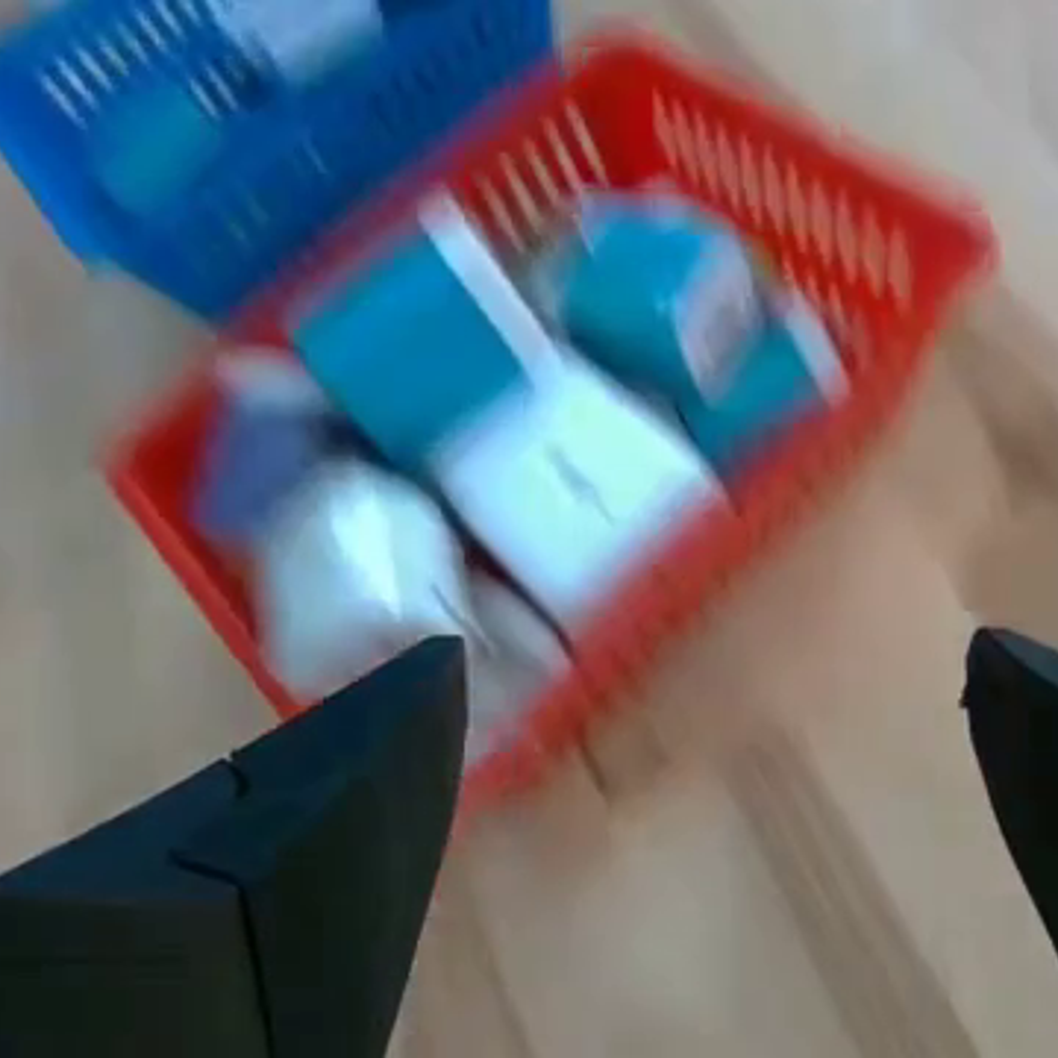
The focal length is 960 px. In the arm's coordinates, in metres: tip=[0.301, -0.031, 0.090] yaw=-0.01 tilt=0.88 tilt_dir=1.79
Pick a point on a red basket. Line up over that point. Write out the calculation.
Red basket: at (624, 119)
Spot straight below the gripper: (833, 845)
Gap right in the image ≈ -0.031 m
Gap up in the image ≈ 0.163 m
Image right, in the arm's axes = (cos(yaw), sin(yaw)) = (cos(-0.01), sin(-0.01)) = (1.000, -0.010)
Image up, in the arm's axes = (-sin(yaw), cos(yaw)) = (0.010, 1.000)
Move = gap right × image right + gap up × image up = -0.031 × (1.000, -0.010) + 0.163 × (0.010, 1.000) = (-0.029, 0.163) m
Target = tip + move = (0.301, -0.031) + (-0.029, 0.163) = (0.272, 0.132) m
Length of the move = √((-0.029)² + 0.163²) = 0.166 m
Lined up before the move (within 0.02 m)? 0.166 ≥ 0.02, so no
